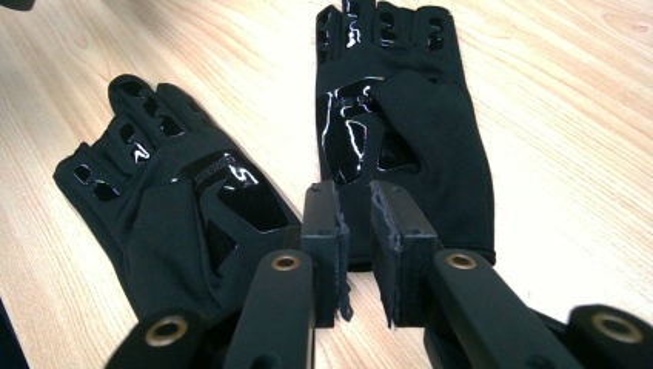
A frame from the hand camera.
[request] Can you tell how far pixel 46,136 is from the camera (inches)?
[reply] Somewhere near 9.4 inches.
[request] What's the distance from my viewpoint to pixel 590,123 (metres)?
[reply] 0.204 metres from the camera.
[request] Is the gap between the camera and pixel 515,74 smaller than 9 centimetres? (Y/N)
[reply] N
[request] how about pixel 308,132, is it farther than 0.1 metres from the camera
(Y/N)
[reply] Y
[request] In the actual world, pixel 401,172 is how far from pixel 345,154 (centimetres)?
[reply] About 3.4 centimetres, straight-line.
